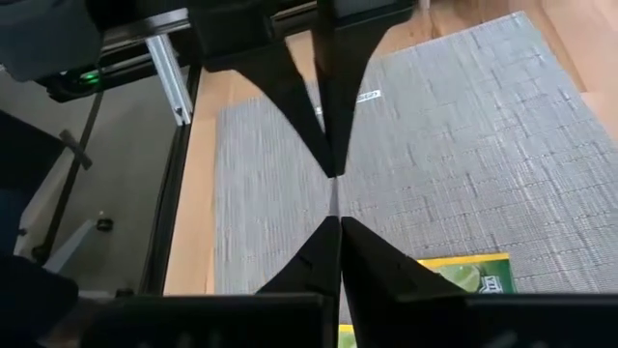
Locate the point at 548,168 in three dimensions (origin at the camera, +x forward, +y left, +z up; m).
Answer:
(0.250, -0.192, 0.005)

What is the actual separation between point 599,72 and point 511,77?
66 mm

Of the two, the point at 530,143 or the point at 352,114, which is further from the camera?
the point at 530,143

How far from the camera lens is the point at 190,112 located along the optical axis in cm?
40.9

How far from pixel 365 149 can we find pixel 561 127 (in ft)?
0.54

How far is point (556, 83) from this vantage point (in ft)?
0.91

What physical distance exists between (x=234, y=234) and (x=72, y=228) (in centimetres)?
175.6

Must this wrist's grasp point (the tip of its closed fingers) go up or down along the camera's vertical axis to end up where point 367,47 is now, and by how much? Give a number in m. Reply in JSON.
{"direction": "up", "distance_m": 0.065}

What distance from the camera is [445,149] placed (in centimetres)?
28.3

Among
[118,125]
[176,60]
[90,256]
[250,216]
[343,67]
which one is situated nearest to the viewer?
[343,67]

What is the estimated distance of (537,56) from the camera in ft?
0.96

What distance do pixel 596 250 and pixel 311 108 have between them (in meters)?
0.24

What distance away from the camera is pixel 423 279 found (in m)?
0.06

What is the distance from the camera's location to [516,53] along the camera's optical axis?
0.987 ft

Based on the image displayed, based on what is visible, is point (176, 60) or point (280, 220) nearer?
point (280, 220)

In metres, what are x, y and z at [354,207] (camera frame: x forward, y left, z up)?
(0.287, -0.039, -0.030)

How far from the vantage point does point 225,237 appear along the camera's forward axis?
12.43 inches

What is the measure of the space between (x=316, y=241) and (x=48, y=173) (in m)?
2.25

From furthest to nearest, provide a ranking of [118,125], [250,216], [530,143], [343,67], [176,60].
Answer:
[118,125]
[176,60]
[250,216]
[530,143]
[343,67]

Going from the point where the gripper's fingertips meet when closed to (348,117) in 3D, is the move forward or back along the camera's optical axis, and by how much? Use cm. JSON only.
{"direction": "forward", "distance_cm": 2.3}

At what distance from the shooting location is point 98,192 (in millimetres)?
1653

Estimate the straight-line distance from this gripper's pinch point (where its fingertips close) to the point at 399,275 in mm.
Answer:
46

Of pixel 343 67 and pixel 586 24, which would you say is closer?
pixel 343 67

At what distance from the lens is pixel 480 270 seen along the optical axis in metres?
0.23

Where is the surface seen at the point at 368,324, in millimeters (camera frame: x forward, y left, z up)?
(72, -13, -34)

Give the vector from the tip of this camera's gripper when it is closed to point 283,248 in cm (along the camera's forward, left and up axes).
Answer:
(18.2, 3.7, -5.0)
